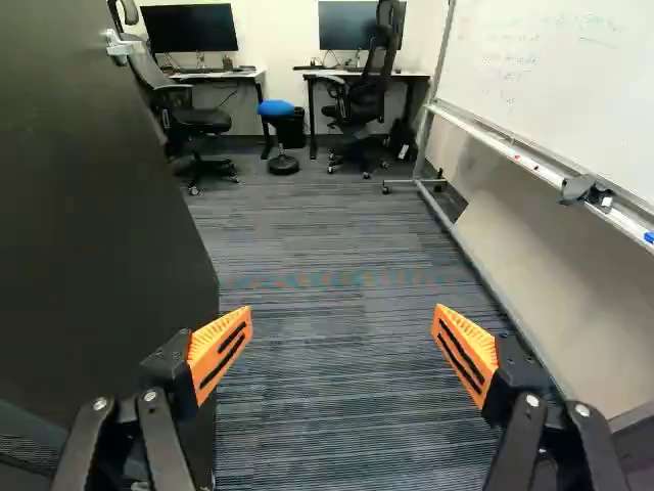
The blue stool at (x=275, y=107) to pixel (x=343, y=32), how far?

Estimated: 1.08m.

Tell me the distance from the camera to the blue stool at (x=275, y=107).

Looks like 2.03m.

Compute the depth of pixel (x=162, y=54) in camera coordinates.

Depth: 2.44m.

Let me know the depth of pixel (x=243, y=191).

Depth: 2.12m.

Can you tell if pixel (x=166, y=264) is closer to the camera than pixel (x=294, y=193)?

Yes.

